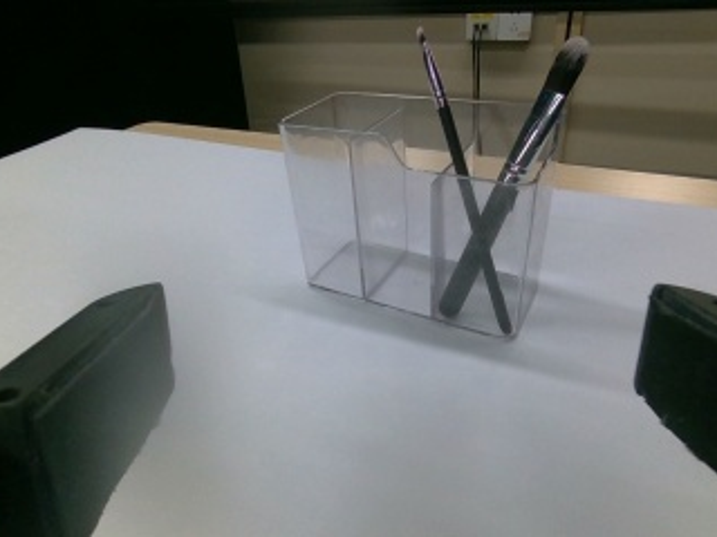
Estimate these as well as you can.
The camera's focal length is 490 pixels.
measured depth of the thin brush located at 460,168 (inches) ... 8.9
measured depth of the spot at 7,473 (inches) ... 2.2
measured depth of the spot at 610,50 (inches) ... 49.0
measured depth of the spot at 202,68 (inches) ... 52.5
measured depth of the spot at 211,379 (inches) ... 9.4
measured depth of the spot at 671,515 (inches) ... 6.6
